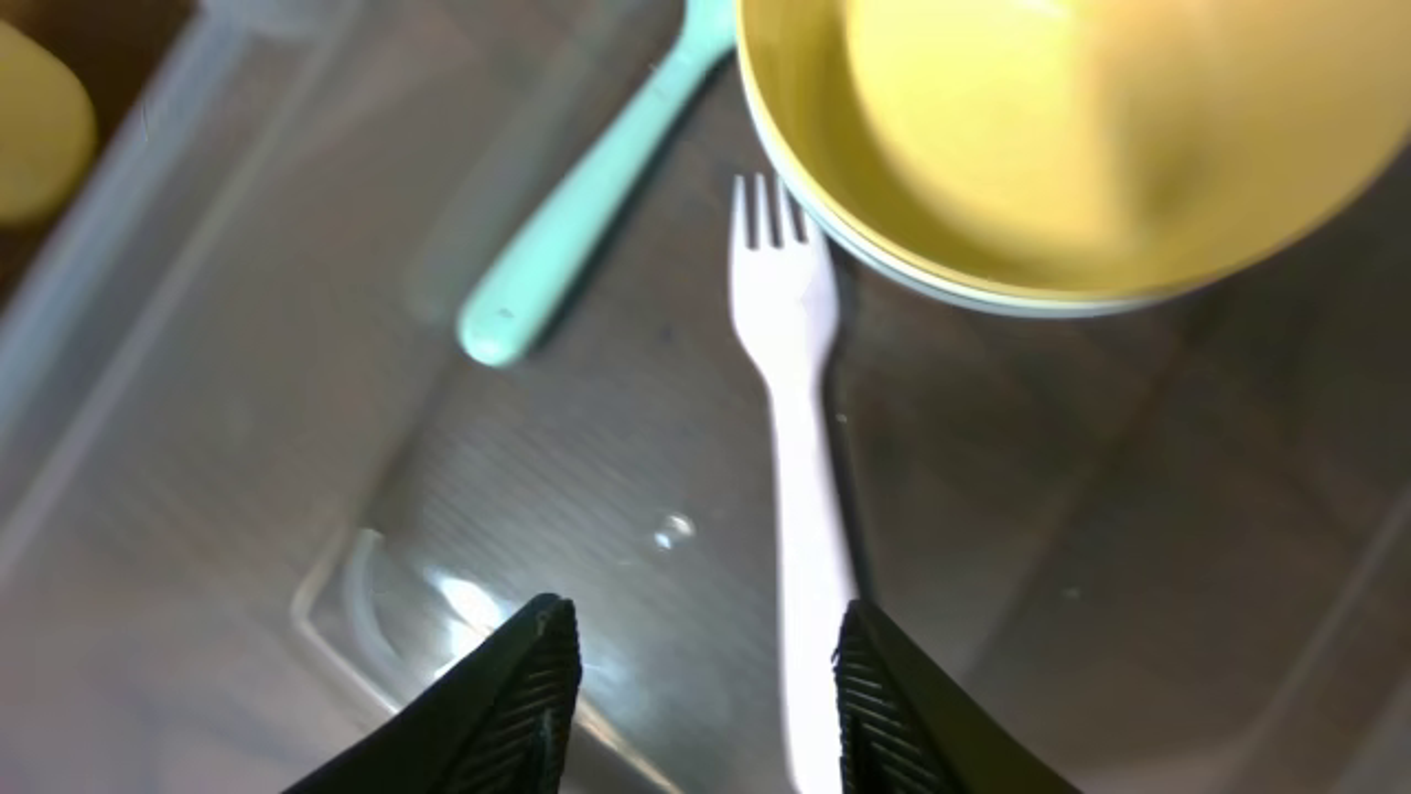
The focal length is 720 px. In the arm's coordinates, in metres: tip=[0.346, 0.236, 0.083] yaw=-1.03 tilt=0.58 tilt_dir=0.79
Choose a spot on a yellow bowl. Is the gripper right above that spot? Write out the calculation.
Yellow bowl: at (1306, 102)
Going straight down, the gripper lands at: (756, 575)
Error right in the picture: about 0.104 m
Error up in the picture: about 0.092 m
Picture right, in the arm's axes = (cos(yaw), sin(yaw)) = (cos(-1.03), sin(-1.03)) = (0.515, -0.857)
Picture up, in the arm's axes = (-sin(yaw), cos(yaw)) = (0.857, 0.515)
Move = error right * picture right + error up * picture up = 0.104 * (0.515, -0.857) + 0.092 * (0.857, 0.515) = (0.132, -0.042) m
Target = tip + move = (0.346, 0.236) + (0.132, -0.042) = (0.478, 0.194) m
Distance to move = sqrt(0.132^2 + (-0.042)^2) = 0.139 m
Lined up (within 0.02 m)? 0.139 >= 0.02, so no
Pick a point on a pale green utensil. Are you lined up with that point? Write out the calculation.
Pale green utensil: at (512, 305)
Going straight down, the gripper lands at: (756, 575)
Error right in the picture: about -0.064 m
Error up in the picture: about 0.070 m
Picture right, in the arm's axes = (cos(yaw), sin(yaw)) = (cos(-1.03), sin(-1.03)) = (0.515, -0.857)
Picture up, in the arm's axes = (-sin(yaw), cos(yaw)) = (0.857, 0.515)
Move = error right * picture right + error up * picture up = -0.064 * (0.515, -0.857) + 0.070 * (0.857, 0.515) = (0.027, 0.091) m
Target = tip + move = (0.346, 0.236) + (0.027, 0.091) = (0.373, 0.327) m
Distance to move = sqrt(0.027^2 + 0.091^2) = 0.095 m
Lined up (within 0.02 m)? 0.095 >= 0.02, so no
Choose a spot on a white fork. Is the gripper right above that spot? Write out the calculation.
White fork: at (781, 274)
Going straight down, the gripper lands at: (756, 575)
Error right in the picture: about 0.008 m
Error up in the picture: about 0.075 m
Picture right, in the arm's axes = (cos(yaw), sin(yaw)) = (cos(-1.03), sin(-1.03)) = (0.515, -0.857)
Picture up, in the arm's axes = (-sin(yaw), cos(yaw)) = (0.857, 0.515)
Move = error right * picture right + error up * picture up = 0.008 * (0.515, -0.857) + 0.075 * (0.857, 0.515) = (0.068, 0.032) m
Target = tip + move = (0.346, 0.236) + (0.068, 0.032) = (0.414, 0.268) m
Distance to move = sqrt(0.068^2 + 0.032^2) = 0.075 m
Lined up (within 0.02 m)? 0.075 >= 0.02, so no
